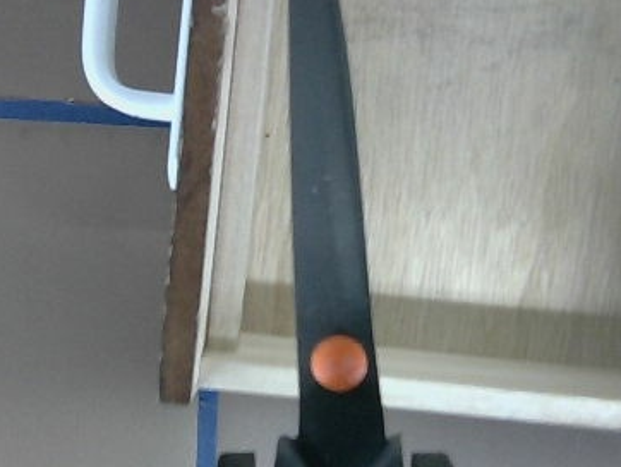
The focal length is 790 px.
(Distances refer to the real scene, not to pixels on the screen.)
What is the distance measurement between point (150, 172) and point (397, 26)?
0.161 meters

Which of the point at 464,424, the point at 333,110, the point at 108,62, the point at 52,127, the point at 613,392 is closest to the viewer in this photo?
the point at 333,110

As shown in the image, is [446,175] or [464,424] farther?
[464,424]

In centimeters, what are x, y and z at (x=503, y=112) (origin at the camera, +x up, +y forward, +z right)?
(4.3, 28.6, 6.8)

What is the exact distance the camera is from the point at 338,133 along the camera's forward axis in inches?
5.80

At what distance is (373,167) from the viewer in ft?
0.935

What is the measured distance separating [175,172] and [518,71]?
0.127 meters

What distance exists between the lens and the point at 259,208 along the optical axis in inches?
11.17

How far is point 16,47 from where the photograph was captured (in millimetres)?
381

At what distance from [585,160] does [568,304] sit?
0.053 m

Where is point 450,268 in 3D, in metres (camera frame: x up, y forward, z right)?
(-0.013, 0.293, 0.051)

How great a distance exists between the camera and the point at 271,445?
39.2 cm

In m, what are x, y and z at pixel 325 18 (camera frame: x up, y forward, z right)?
(0.040, 0.149, 0.003)

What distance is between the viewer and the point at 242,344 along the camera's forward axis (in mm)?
273

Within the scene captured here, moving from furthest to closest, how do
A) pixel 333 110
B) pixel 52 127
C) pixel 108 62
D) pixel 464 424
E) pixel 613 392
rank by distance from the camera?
pixel 464 424 → pixel 52 127 → pixel 613 392 → pixel 108 62 → pixel 333 110

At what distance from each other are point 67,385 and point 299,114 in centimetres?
28.1

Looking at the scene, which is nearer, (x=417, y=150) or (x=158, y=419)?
(x=417, y=150)

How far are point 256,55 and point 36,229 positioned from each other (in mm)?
185

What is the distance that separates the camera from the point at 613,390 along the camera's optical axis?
27.8cm

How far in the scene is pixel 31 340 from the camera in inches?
15.09

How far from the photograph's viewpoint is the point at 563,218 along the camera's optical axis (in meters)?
0.294

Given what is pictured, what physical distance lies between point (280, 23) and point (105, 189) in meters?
0.168

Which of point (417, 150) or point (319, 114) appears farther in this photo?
point (417, 150)
